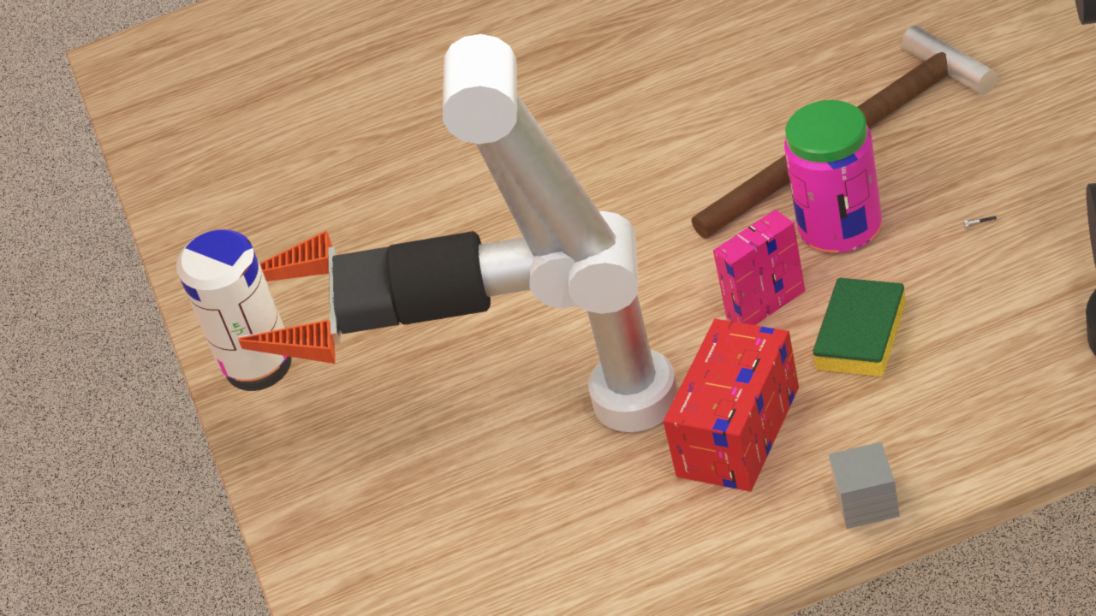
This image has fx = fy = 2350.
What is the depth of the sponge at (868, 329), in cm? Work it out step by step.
True size ~ 6.8 cm
Edges: (824, 315), (894, 337)
Apparent size = sqrt((894 - 824)**2 + (337 - 315)**2) = 73 px
Depth = focal length * true size / apparent size = 2350 * 6.8 / 73 = 218.9 cm
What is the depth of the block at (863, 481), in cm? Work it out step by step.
True size ~ 6.5 cm
Edges: (855, 447), (873, 522)
Apparent size = sqrt((873 - 855)**2 + (522 - 447)**2) = 77 px
Depth = focal length * true size / apparent size = 2350 * 6.5 / 77 = 198.4 cm
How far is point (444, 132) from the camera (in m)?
2.46
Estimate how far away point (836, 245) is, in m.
2.21
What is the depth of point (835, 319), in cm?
212.5
